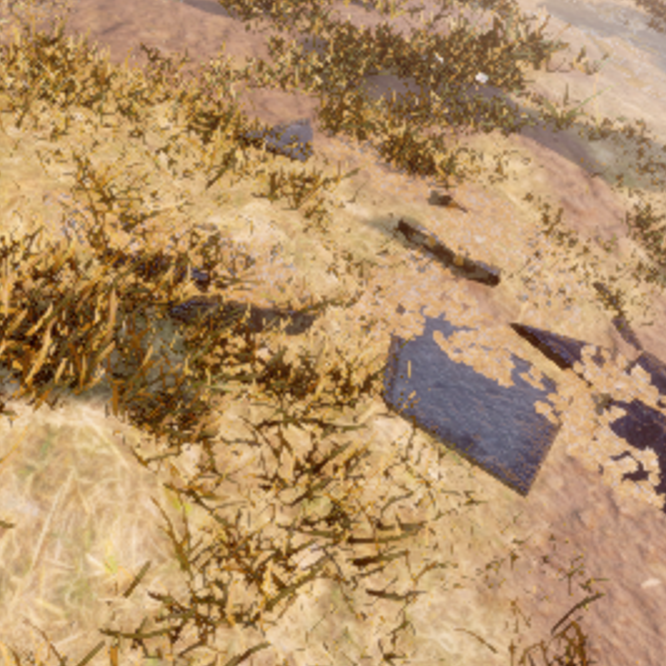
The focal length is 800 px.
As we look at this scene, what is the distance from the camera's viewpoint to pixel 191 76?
9.96 metres

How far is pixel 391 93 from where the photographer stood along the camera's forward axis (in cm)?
1125

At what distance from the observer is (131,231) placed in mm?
6699

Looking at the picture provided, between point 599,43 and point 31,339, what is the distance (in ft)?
56.5

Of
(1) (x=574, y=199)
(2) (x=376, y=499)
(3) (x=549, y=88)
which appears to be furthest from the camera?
(3) (x=549, y=88)

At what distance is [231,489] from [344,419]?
3.97 ft

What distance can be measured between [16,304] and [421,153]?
551 cm

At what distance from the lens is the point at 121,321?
569 centimetres

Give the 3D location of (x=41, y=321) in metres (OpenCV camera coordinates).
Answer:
(-1.96, -0.10, 5.36)

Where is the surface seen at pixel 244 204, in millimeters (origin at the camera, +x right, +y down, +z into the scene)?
(-885, -1305, 7801)

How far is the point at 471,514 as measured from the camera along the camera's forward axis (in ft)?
20.0

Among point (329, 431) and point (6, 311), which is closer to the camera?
point (6, 311)

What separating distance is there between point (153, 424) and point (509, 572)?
264cm

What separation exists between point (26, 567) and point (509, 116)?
31.7 feet

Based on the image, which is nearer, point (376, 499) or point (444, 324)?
point (376, 499)

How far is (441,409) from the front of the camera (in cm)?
683

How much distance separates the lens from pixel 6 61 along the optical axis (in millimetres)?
8347

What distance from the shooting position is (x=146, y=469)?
5.25 meters

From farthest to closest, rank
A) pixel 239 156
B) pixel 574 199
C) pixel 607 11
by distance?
pixel 607 11, pixel 574 199, pixel 239 156

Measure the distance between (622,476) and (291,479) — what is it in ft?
9.51

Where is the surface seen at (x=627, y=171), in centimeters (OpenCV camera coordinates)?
(446, -250, 1203)

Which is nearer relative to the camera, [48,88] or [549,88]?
[48,88]

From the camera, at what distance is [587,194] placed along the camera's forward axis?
10.8 m
